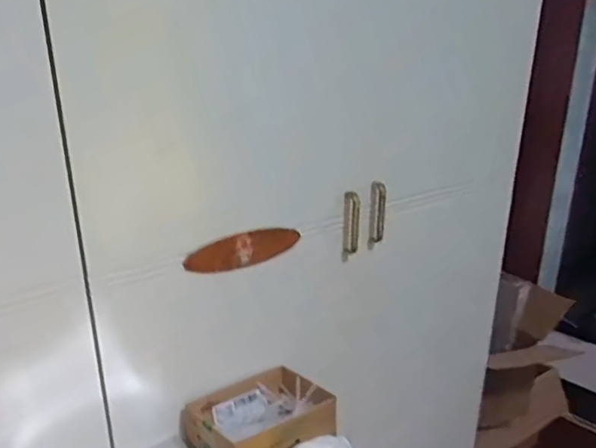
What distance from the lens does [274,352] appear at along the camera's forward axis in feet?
4.838

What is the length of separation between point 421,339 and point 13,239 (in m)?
1.060

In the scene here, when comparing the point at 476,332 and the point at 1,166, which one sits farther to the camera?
the point at 476,332

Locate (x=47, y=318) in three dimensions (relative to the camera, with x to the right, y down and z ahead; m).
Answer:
(-0.311, 0.118, 0.638)

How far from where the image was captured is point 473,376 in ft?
4.587

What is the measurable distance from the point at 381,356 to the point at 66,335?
98.8cm

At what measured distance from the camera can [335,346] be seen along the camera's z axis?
1460mm

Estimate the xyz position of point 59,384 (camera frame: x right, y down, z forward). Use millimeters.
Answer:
(-298, 201, 634)

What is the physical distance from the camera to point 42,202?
0.657 metres

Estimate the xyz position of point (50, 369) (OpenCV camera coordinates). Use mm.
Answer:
(-307, 182, 632)

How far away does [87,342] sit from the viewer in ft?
2.117

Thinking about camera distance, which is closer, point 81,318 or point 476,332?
point 81,318

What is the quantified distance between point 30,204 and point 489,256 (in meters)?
1.026

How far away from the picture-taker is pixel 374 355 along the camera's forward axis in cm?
146.5

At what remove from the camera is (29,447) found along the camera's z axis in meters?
0.608

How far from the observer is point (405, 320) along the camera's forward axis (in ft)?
4.644

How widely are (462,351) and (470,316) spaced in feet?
0.348

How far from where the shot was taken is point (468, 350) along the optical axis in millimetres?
1378

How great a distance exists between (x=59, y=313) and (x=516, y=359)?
136.6 centimetres

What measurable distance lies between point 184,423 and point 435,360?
33.97 inches
